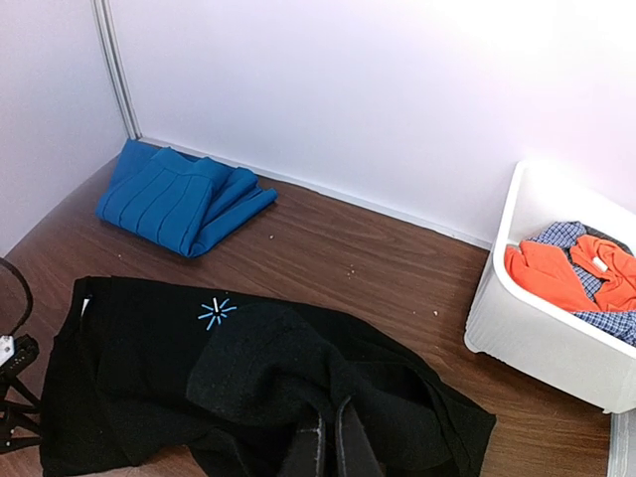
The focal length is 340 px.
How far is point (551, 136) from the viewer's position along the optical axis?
397mm

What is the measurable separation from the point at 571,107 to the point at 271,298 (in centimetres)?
50.5

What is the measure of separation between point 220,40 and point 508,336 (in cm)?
63.9

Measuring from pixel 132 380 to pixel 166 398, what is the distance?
56 millimetres

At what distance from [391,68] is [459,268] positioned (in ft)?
1.07

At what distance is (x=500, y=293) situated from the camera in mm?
305

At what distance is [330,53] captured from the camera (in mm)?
464

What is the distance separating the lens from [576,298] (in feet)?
1.10

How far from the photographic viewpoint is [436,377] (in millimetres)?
370

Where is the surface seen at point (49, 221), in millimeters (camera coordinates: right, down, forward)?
(-581, -33, 551)

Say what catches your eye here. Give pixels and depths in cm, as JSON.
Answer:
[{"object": "orange garment", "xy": [553, 272], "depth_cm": 36.5}, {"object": "tub", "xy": [527, 342], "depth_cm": 32.0}]

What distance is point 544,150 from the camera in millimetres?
415

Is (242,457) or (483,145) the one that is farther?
(483,145)

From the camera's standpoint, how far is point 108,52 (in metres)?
0.61

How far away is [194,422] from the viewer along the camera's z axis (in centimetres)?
31.4

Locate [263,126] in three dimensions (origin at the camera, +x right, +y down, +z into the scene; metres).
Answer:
(-0.112, -0.209, 0.613)

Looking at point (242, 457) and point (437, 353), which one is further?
point (437, 353)
